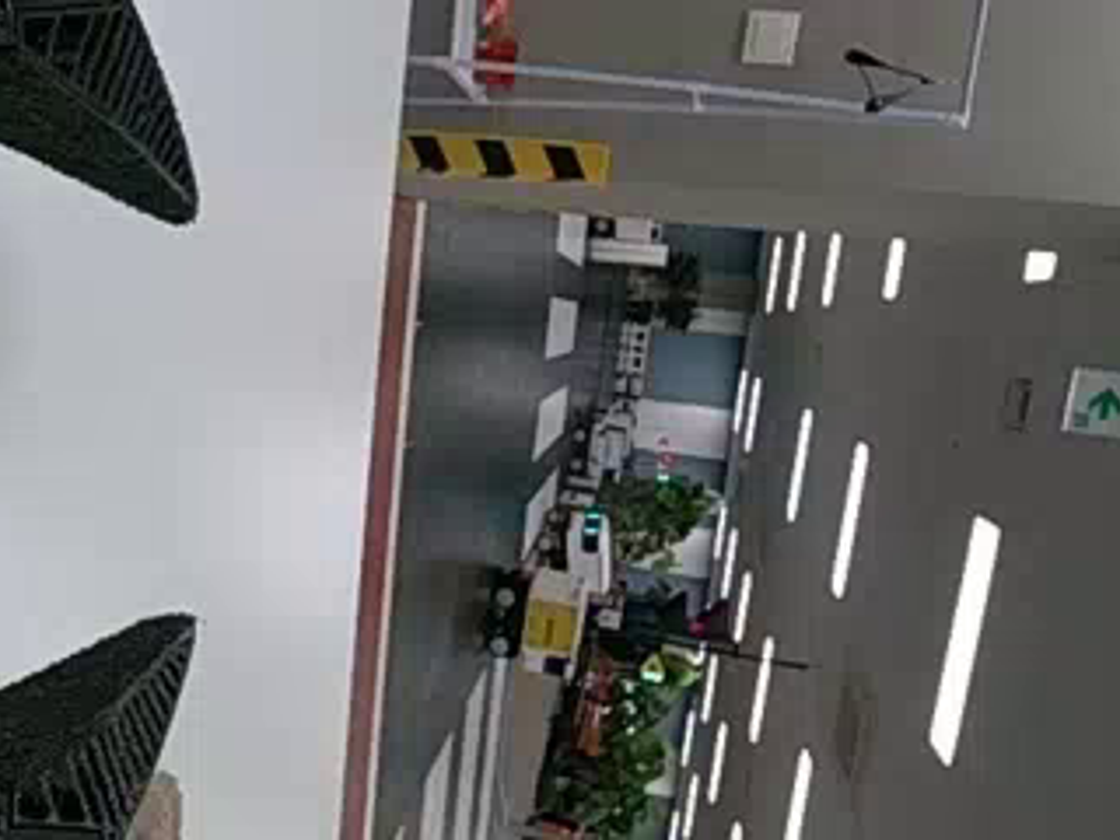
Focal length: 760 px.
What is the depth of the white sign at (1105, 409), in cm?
260.6
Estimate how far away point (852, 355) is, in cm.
674.3
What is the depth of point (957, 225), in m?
2.132
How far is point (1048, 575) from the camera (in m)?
3.069
